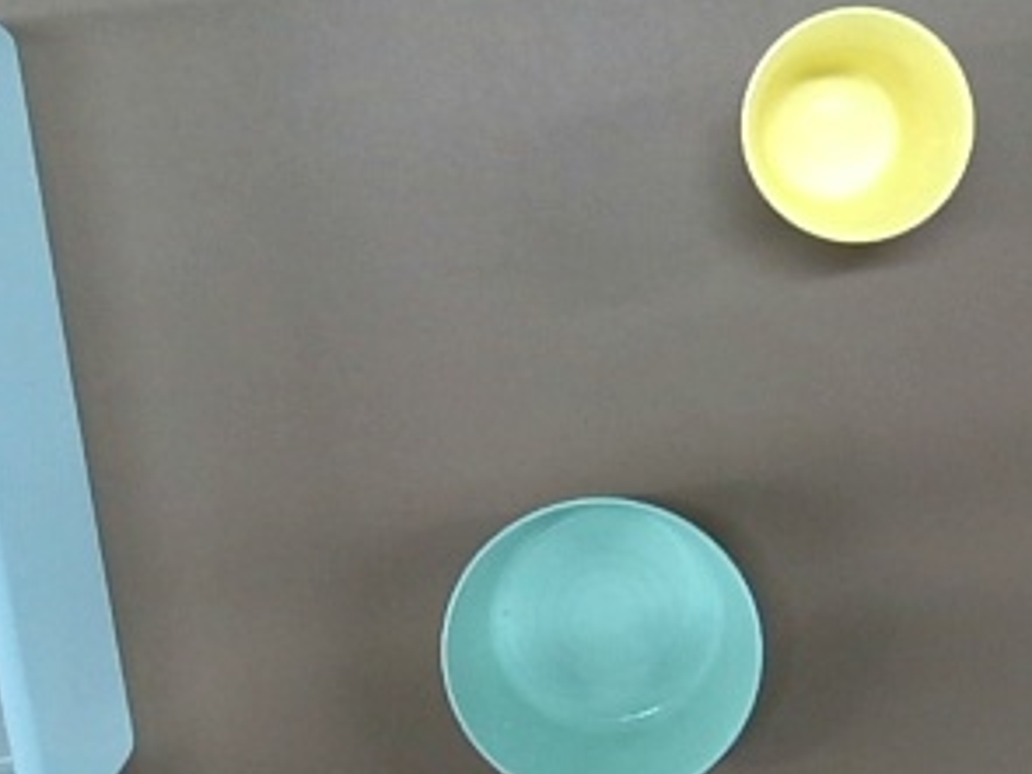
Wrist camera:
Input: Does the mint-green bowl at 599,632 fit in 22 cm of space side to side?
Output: Yes.
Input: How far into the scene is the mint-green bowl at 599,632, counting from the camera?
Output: Depth: 21.8 in.
